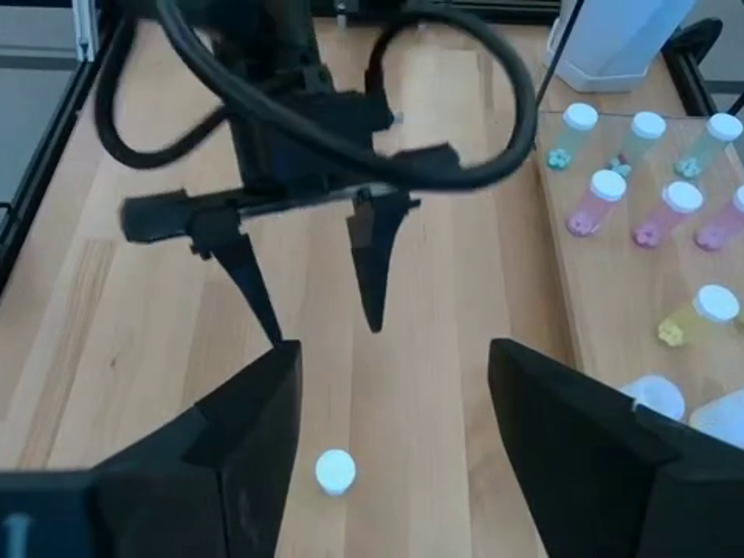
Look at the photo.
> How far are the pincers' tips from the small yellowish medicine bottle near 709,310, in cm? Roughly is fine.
33
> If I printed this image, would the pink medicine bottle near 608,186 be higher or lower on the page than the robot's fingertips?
higher
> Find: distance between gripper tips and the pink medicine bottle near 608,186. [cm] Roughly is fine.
36
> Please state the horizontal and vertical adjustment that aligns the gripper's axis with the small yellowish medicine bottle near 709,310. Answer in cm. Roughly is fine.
24 to the right, 9 down
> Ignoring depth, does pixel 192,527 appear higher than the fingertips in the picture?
no
